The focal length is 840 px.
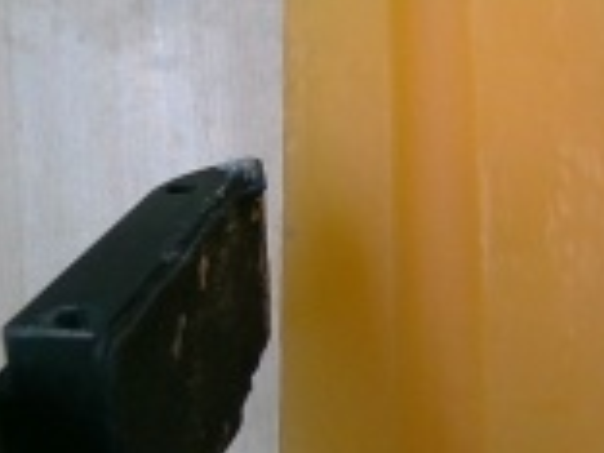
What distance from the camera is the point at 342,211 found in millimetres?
113

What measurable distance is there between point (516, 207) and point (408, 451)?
33mm

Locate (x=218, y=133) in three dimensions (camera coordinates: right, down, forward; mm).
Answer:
(-19, -22, 207)

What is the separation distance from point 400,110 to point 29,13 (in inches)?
5.43

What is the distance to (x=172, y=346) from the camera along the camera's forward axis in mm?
79

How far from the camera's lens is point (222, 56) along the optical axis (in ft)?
0.685

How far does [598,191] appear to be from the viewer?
0.105m

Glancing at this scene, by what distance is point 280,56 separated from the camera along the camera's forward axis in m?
0.206

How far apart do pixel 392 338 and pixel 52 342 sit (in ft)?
0.162

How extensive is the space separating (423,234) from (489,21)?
30mm

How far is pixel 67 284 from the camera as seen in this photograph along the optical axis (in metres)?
0.076

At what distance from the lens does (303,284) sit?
0.108 meters

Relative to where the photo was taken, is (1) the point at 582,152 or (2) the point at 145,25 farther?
(2) the point at 145,25

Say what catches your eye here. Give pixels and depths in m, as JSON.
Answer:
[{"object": "block", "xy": [563, 261], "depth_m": 0.105}]

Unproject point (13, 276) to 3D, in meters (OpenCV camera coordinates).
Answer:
(-0.064, 0.011, 0.214)

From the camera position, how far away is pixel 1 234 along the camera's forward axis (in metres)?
0.215

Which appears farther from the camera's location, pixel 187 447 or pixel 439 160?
pixel 439 160
